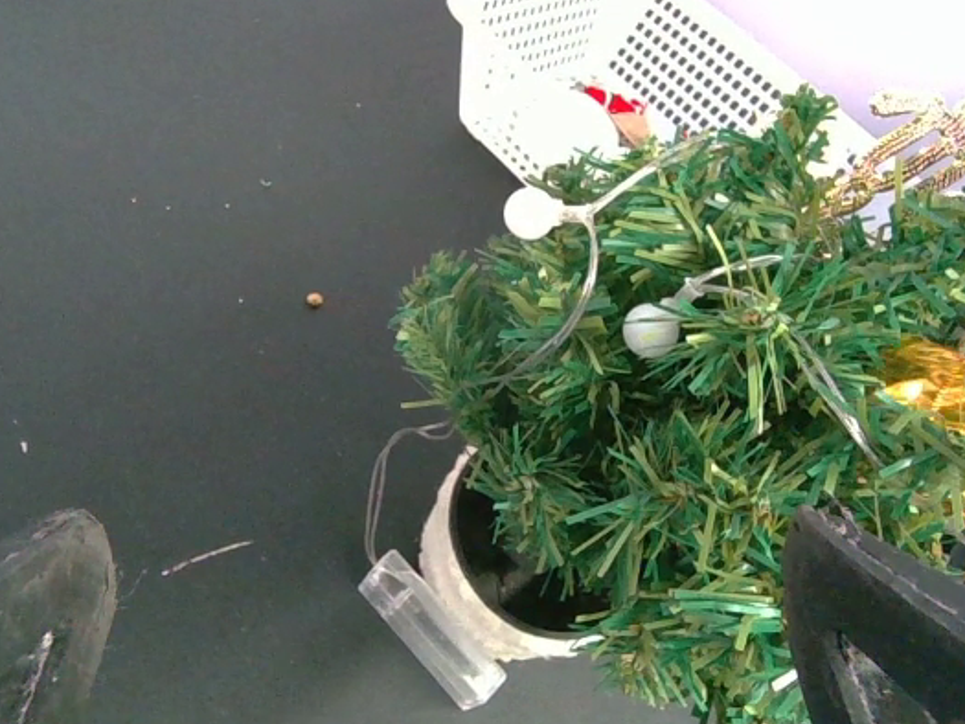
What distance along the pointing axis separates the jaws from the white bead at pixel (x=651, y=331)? About 10.2 centimeters.
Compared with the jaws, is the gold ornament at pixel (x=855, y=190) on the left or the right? Right.
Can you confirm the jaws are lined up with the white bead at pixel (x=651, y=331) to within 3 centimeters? No.
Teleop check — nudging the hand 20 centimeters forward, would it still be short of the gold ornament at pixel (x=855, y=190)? No.
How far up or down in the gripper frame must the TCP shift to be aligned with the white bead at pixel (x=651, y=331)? 2.0 centimeters down.
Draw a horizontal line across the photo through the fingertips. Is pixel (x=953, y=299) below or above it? Above.
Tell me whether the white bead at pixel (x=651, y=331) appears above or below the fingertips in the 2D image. Above.
